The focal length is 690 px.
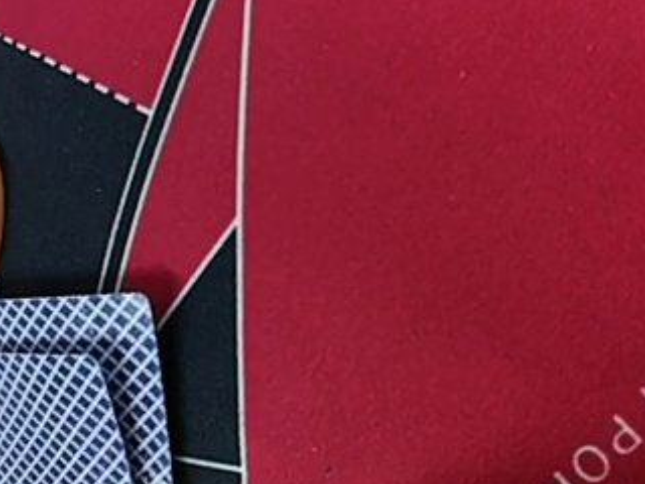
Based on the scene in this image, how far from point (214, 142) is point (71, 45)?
5.2 cm

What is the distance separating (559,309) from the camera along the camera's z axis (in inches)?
3.45

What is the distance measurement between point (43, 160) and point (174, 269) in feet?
0.160

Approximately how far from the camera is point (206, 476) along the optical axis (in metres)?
0.116

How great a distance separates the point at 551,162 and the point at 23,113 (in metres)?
0.122

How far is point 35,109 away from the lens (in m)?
0.149

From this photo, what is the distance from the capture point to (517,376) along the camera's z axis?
0.090 meters

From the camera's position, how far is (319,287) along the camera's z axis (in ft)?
0.350

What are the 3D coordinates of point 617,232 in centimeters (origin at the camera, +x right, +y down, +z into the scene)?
(3.8, -0.1, 8.4)

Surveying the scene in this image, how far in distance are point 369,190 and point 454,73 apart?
0.071 ft

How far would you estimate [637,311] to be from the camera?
0.082 m

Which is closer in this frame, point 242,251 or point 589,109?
point 589,109

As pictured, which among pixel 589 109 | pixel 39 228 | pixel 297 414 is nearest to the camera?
pixel 589 109

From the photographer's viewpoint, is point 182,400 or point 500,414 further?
point 182,400

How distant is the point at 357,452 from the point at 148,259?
0.175ft

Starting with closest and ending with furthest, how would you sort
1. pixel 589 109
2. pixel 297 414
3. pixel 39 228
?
pixel 589 109, pixel 297 414, pixel 39 228

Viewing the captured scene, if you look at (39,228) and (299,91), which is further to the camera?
(39,228)

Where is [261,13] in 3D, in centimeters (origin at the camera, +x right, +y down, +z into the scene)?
(-1.1, -4.0, 11.7)

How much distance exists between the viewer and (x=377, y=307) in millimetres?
101

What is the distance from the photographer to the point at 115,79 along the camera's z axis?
13.5cm

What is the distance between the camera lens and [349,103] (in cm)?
10.6

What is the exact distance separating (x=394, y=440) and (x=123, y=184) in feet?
0.234

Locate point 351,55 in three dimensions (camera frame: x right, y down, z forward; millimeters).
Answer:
(4, -29, 106)
